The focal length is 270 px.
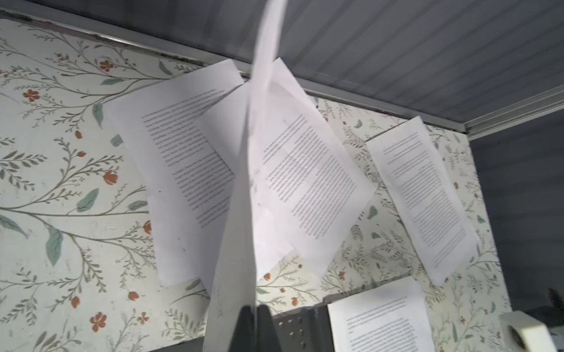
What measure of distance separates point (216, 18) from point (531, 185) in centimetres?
79.2

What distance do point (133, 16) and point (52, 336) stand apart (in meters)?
0.389

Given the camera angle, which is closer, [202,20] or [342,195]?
[202,20]

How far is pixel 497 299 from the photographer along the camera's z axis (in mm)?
660

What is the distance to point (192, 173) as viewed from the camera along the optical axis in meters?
0.369

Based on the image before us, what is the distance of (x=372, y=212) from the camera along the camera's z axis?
20.91 inches

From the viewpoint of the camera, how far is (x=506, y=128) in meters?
0.762

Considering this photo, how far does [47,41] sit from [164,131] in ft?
0.578

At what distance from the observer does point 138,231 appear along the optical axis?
320mm

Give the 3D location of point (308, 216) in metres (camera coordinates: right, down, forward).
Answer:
(0.040, 0.060, 0.452)

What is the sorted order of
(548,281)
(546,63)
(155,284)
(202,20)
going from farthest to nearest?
(548,281) > (546,63) > (202,20) > (155,284)

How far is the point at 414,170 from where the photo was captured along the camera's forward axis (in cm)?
62.3

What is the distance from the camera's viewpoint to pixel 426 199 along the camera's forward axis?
0.619 meters

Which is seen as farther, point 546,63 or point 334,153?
point 546,63

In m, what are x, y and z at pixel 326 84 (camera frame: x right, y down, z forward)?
(0.090, -0.180, 0.579)

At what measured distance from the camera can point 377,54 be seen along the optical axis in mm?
504

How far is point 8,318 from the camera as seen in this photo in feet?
0.798

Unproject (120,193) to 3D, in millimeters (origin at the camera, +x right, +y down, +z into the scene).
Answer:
(-199, 20, 318)

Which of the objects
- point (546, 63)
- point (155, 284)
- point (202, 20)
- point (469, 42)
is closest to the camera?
point (155, 284)

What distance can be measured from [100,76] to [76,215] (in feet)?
0.562

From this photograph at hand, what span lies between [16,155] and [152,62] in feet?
0.653

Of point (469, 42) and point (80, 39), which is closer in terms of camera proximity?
point (80, 39)

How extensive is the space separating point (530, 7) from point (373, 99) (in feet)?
0.860
